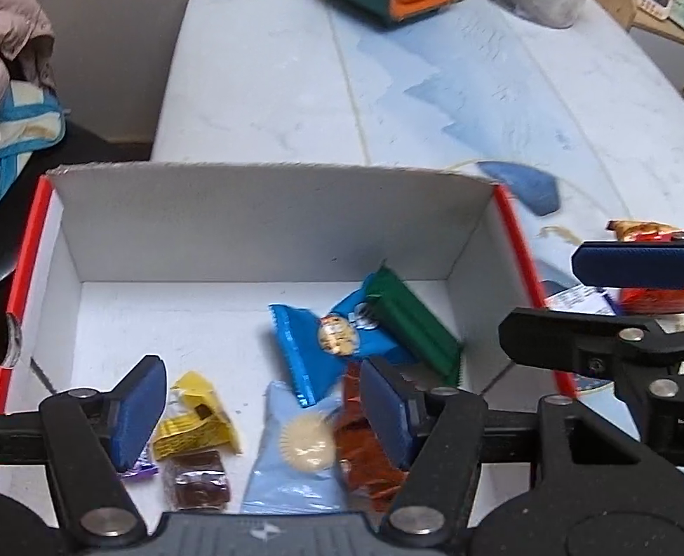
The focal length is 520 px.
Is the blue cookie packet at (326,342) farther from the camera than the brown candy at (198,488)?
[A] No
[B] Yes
B
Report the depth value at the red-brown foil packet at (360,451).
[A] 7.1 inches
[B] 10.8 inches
B
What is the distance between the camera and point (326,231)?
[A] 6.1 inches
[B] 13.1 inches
B
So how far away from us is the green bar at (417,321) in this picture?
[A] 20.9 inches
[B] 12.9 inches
B
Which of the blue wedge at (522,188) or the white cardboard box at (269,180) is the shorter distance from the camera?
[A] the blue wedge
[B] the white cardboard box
B
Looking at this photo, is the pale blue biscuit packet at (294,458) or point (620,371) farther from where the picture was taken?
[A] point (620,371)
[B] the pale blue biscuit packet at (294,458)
B
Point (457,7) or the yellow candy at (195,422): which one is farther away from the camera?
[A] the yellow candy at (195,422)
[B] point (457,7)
B
